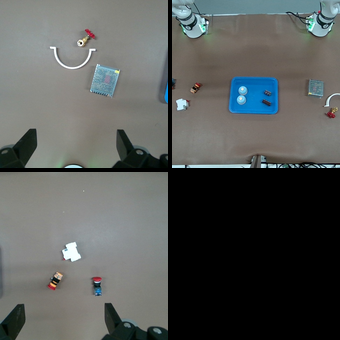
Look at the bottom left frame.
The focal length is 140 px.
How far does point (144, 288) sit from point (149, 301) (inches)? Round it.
The distance is about 3 in.
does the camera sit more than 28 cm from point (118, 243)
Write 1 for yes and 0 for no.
1
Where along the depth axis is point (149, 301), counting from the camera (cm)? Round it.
The camera is 66 cm from point (149, 301).
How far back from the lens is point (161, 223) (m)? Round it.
Somewhere near 0.63 m.
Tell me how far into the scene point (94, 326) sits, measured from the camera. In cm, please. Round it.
I'd say 64 cm.
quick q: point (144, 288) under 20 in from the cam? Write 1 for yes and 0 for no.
0
